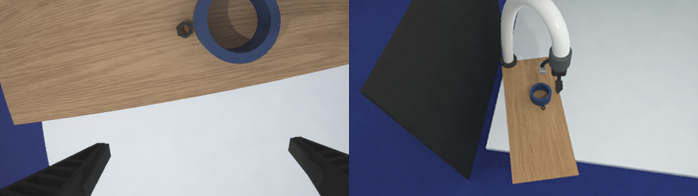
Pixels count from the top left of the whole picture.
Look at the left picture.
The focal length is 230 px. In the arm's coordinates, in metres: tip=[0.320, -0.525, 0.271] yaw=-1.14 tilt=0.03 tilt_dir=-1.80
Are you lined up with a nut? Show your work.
Nut: at (188, 33)
Where the gripper would land: (185, 64)
Offset right in the picture ≈ 0.004 m
Offset up in the picture ≈ 0.042 m
Picture right, in the arm's axes = (cos(yaw), sin(yaw)) = (cos(-1.14), sin(-1.14)) = (0.418, -0.909)
Picture up, in the arm's axes = (-sin(yaw), cos(yaw)) = (0.909, 0.418)
Move = offset right · picture right + offset up · picture up = 0.004 · (0.418, -0.909) + 0.042 · (0.909, 0.418) = (0.040, 0.014) m
New position = tip + move = (0.320, -0.525) + (0.040, 0.014) = (0.360, -0.511) m
Distance to move = √(0.040² + 0.014²) = 0.042 m
Lined up (within 0.02 m)? 0.042 ≥ 0.02, so no
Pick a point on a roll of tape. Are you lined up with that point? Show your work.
Roll of tape: at (264, 14)
Where the gripper would land: (185, 64)
Offset right in the picture ≈ 0.098 m
Offset up in the picture ≈ 0.067 m
Picture right, in the arm's axes = (cos(yaw), sin(yaw)) = (cos(-1.14), sin(-1.14)) = (0.418, -0.909)
Picture up, in the arm's axes = (-sin(yaw), cos(yaw)) = (0.909, 0.418)
Move = offset right · picture right + offset up · picture up = 0.098 · (0.418, -0.909) + 0.067 · (0.909, 0.418) = (0.102, -0.061) m
New position = tip + move = (0.320, -0.525) + (0.102, -0.061) = (0.422, -0.586) m
Distance to move = √(0.102² + (-0.061)²) = 0.119 m
Lined up (within 0.02 m)? 0.119 ≥ 0.02, so no
